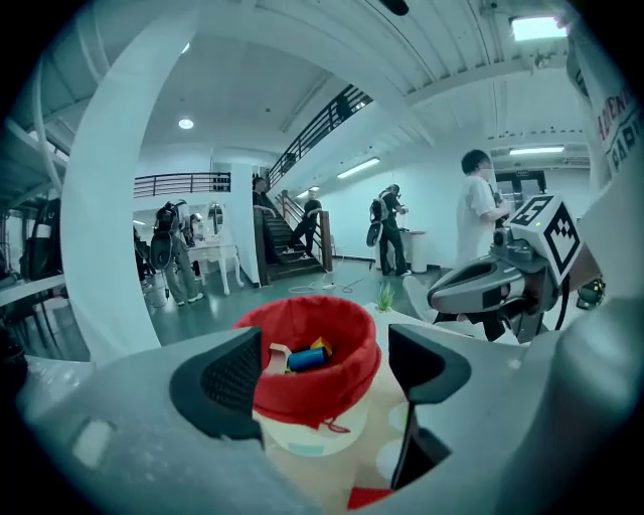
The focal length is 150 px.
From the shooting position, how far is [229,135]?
4447 millimetres

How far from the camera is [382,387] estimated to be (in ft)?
0.748

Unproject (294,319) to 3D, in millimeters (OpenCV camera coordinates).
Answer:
(-52, 115, 250)

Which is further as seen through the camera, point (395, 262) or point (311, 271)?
point (311, 271)

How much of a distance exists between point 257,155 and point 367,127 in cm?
592.9

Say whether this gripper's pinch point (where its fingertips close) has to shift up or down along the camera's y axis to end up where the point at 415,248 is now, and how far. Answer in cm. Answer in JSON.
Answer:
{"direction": "up", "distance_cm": 14.1}

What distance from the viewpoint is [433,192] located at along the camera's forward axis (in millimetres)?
2372

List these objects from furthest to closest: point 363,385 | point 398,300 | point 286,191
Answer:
point 286,191, point 398,300, point 363,385

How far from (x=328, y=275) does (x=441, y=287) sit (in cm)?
275.5

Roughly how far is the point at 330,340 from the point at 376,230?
263.3cm

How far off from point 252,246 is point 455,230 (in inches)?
137.82

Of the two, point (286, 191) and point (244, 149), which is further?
point (244, 149)

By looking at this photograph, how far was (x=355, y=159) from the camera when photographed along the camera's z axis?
3300 mm

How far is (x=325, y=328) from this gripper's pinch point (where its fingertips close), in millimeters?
163

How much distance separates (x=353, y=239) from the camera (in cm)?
408.2

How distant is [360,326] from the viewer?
0.650 feet

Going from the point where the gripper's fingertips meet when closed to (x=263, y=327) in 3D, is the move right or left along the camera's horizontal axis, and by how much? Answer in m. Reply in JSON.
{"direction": "left", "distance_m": 0.102}

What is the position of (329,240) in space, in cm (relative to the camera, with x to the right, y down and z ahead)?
(10.9, -27.1, 316.3)

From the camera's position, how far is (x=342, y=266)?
3510 mm

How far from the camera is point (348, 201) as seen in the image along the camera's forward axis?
4016 mm

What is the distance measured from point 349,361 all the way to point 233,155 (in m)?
7.945

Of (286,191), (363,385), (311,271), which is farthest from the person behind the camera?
(286,191)

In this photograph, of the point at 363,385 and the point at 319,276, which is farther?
the point at 319,276

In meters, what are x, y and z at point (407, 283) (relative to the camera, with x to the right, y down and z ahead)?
(0.456, 0.163, 0.772)

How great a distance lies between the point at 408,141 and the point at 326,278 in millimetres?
3171

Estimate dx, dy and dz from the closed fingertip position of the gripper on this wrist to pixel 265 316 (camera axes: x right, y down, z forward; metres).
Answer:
(-0.100, 0.044, 0.108)

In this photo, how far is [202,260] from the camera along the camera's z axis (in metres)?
2.056
